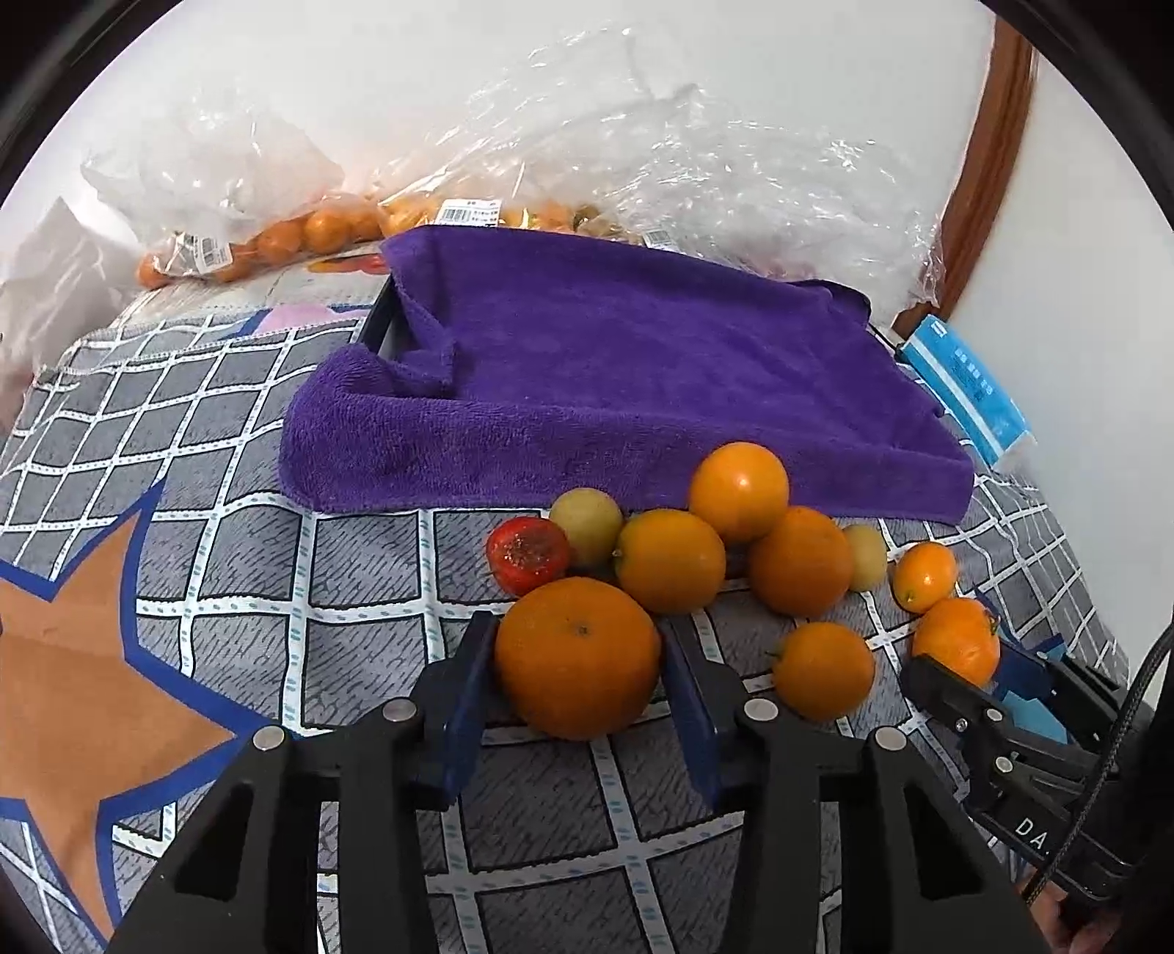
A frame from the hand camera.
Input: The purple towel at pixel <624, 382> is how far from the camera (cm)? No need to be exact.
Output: That's 21 centimeters.
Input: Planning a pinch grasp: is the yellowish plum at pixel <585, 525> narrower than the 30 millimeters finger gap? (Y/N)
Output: Y
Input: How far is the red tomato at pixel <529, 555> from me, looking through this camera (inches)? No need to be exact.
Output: Estimated at 5 inches.
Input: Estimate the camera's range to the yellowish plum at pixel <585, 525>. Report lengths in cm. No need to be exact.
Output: Approximately 13 centimeters.
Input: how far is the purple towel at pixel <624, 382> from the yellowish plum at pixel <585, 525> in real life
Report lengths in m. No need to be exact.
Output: It's about 0.10 meters.
